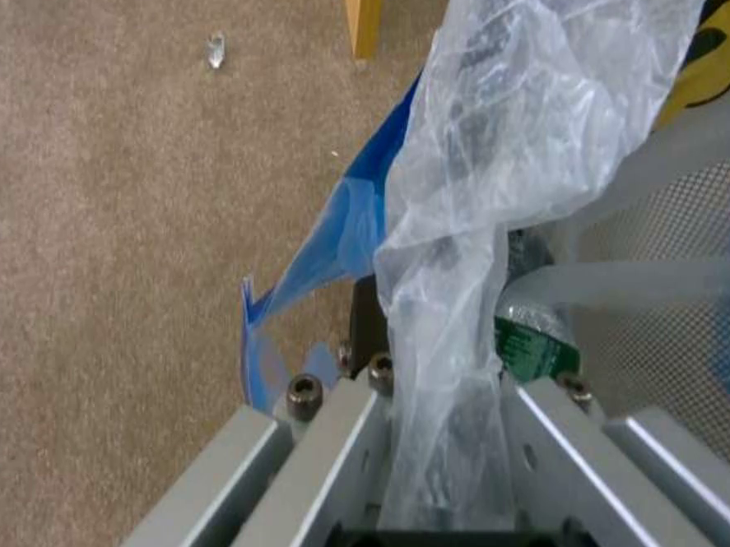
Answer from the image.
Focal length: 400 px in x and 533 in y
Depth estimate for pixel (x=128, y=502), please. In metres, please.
Around 0.349 m
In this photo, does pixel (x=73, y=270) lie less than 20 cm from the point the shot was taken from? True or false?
False
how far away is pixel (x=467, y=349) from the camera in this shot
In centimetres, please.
Around 9.6 cm
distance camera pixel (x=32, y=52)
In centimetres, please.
Around 46.6 cm
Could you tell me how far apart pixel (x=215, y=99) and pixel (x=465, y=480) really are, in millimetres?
Around 472 mm
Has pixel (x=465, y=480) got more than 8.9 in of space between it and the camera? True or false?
False
